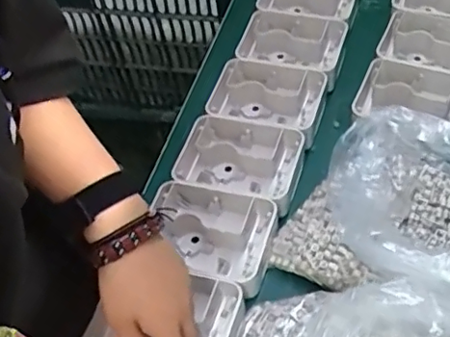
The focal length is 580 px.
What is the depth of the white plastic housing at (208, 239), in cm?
60.0
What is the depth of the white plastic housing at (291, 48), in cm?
75.6
